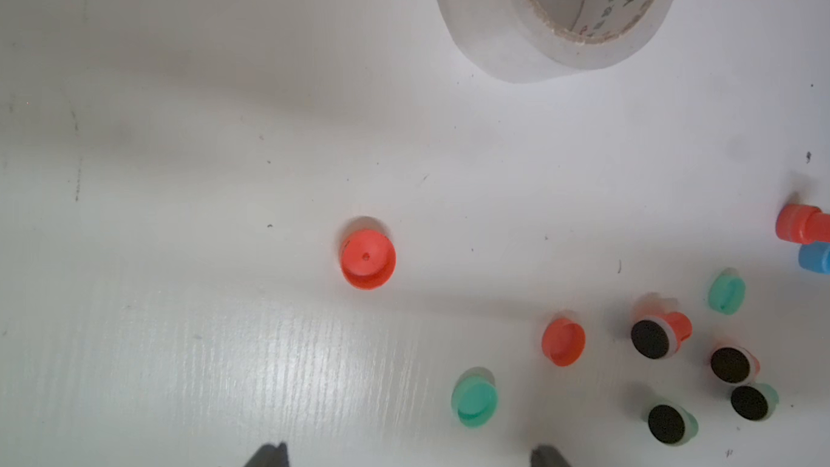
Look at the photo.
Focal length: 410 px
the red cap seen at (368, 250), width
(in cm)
2.6 centimeters
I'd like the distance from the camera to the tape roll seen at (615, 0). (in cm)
18.7 centimeters
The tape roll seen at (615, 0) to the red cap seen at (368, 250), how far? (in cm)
15.7 centimeters
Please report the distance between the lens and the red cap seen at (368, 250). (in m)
0.192 meters
